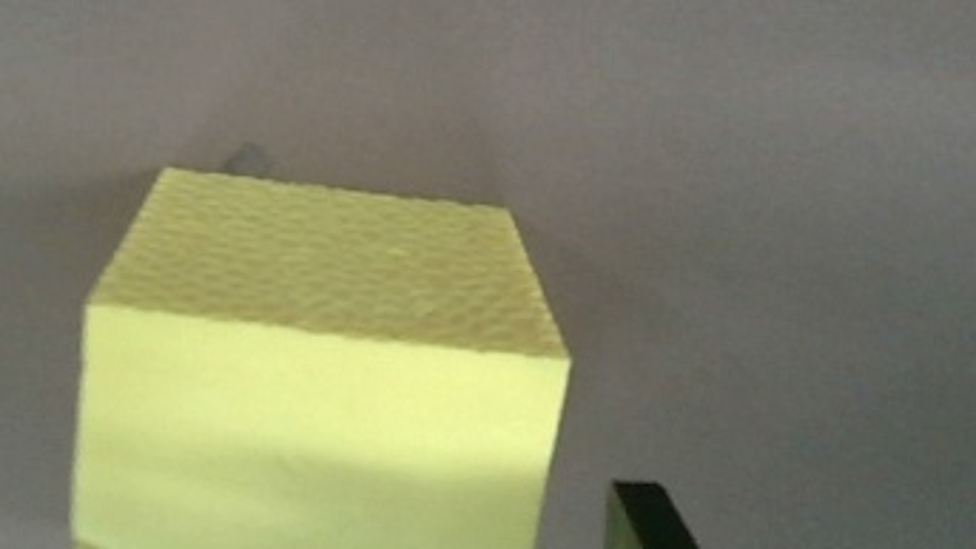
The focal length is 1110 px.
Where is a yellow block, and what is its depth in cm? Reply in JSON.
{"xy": [325, 371], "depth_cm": 12.8}
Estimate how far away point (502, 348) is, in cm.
12.9
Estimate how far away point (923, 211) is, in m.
0.19
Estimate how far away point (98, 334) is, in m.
0.13
